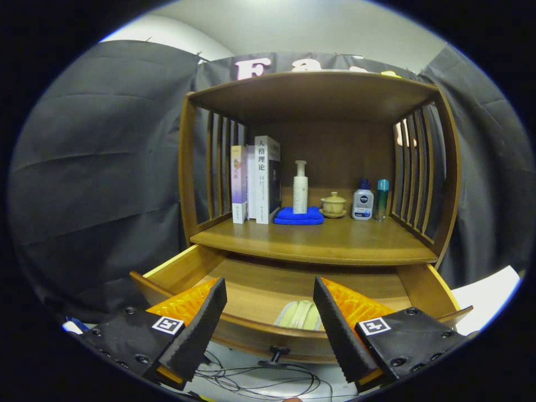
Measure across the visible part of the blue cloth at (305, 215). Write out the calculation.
Physical span ≈ 12.4 cm
Endpoints: (276, 215), (322, 215)
Span in the image = 322 − 276 = 46 px
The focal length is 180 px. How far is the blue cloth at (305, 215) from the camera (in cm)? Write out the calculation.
Depth = focal length × physical span / span in the image = 180 × 12.4 / 46 = 48.5 cm
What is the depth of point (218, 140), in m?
0.460
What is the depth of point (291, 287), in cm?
37.0
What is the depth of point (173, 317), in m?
0.072
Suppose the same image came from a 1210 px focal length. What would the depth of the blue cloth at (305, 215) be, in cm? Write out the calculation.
Depth = focal length × physical span / span in the image = 1210 × 12.4 / 46 = 326.2 cm
